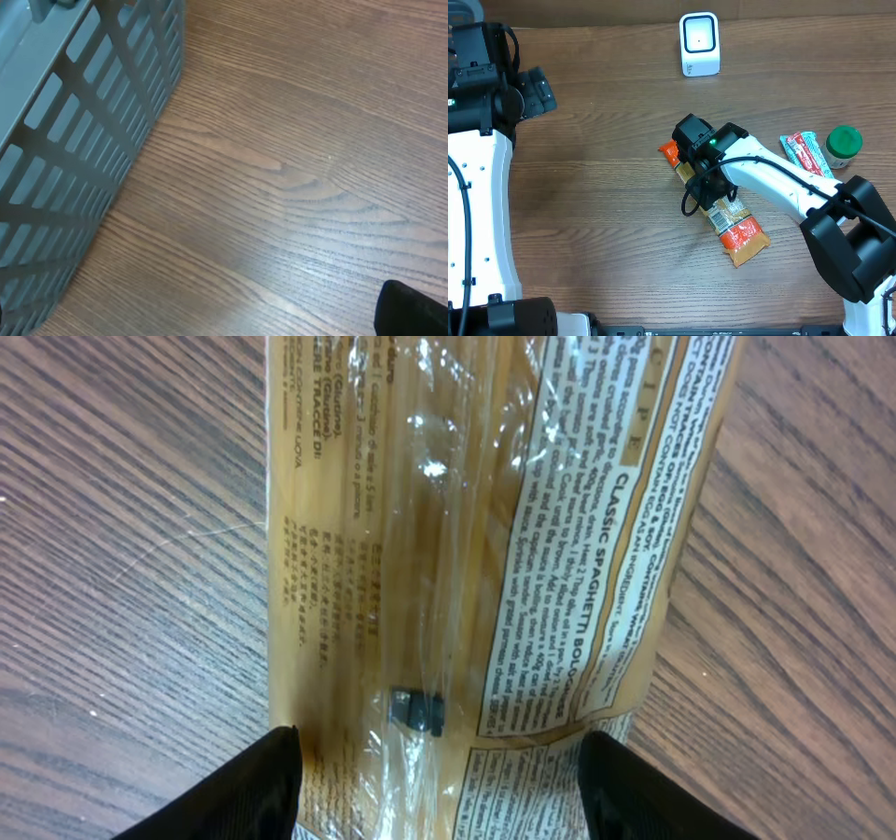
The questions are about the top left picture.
how far away is the grey plastic basket seen at (49,119) from the camera in this shot
6.5 inches
Please tell me the depth of point (236,3) as seen from the camera.
17.0 inches
Point (57,160) is how far from the camera?
7.5 inches
